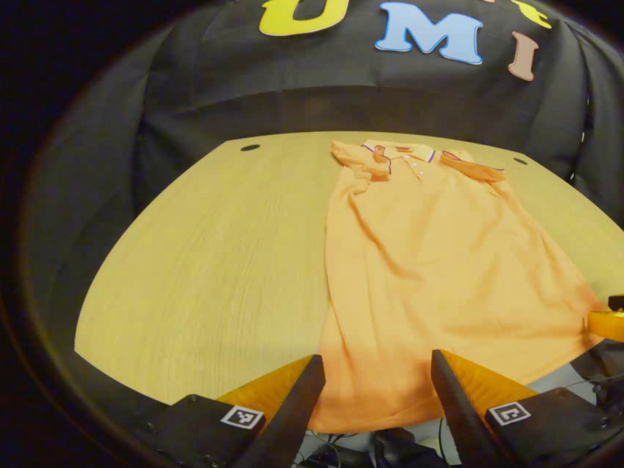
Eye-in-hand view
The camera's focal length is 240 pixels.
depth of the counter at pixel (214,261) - 27 cm
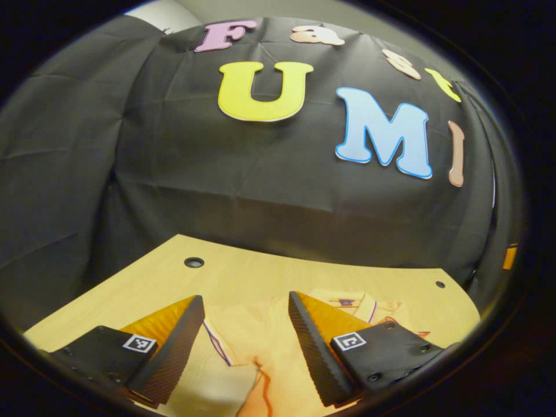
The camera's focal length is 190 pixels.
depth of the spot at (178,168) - 60 cm
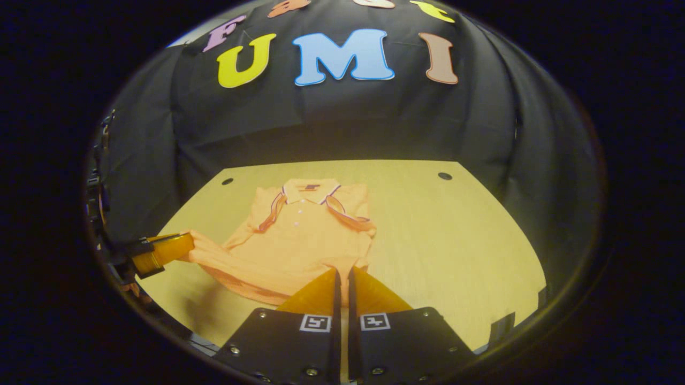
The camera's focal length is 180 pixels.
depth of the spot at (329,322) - 6 cm
